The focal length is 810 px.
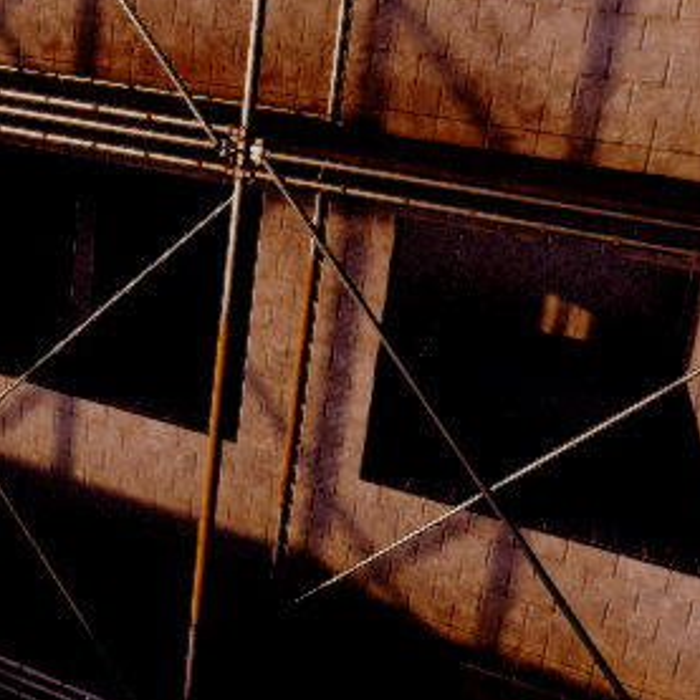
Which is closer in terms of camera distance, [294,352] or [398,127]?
[398,127]

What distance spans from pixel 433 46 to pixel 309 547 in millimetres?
4218

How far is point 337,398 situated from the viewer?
21.8ft

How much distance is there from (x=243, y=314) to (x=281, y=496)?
21.4ft

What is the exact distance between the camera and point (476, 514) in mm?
6606

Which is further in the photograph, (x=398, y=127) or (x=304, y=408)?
(x=304, y=408)

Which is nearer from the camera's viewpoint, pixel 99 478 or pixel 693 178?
pixel 693 178

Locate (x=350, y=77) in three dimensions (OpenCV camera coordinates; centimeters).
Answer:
(0, -204, 575)

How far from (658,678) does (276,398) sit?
11.5 feet

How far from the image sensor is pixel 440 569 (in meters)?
6.86

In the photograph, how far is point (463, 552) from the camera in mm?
6748

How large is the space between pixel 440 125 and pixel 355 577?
3.80m

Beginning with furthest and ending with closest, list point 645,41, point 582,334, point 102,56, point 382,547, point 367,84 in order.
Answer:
point 582,334, point 382,547, point 102,56, point 367,84, point 645,41

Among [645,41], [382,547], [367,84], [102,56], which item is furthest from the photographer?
[382,547]

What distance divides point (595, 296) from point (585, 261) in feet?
2.04

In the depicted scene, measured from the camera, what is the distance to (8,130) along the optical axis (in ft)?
15.5

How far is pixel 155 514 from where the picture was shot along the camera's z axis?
24.8 ft

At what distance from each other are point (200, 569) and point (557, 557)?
2779 millimetres

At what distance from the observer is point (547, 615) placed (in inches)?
264

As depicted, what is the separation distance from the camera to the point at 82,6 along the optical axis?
6174mm

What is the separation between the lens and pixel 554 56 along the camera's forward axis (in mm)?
5313

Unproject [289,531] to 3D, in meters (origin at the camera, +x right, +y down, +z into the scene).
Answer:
(-0.53, 1.47, 7.18)

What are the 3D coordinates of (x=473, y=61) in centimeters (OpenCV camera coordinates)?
(87, -204, 547)
